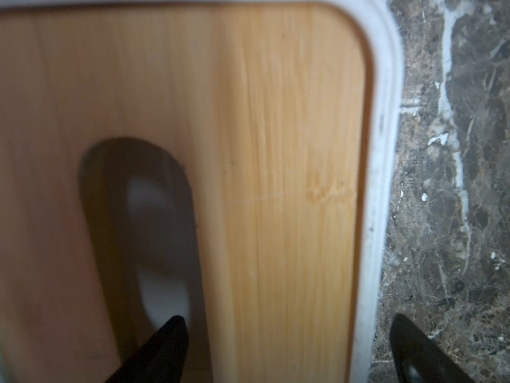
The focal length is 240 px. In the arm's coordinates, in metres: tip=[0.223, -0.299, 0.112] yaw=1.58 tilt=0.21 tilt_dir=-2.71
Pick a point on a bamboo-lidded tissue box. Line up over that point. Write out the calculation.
Bamboo-lidded tissue box: at (283, 167)
Spot straight below the gripper: (286, 327)
Error right in the picture: about 0.002 m
Error up in the picture: about 0.063 m
Picture right, in the arm's axes = (cos(yaw), sin(yaw)) = (cos(1.58), sin(1.58)) = (-0.009, 1.000)
Picture up, in the arm's axes = (-sin(yaw), cos(yaw)) = (-1.000, -0.009)
Move = error right * picture right + error up * picture up = 0.002 * (-0.009, 1.000) + 0.063 * (-1.000, -0.009) = (-0.063, 0.001) m
Goal = tip + move = (0.223, -0.299) + (-0.063, 0.001) = (0.160, -0.298) m
Length of the move = sqrt((-0.063)^2 + 0.001^2) = 0.063 m
Lined up before the move (within 0.02 m)? 0.063 >= 0.02, so no
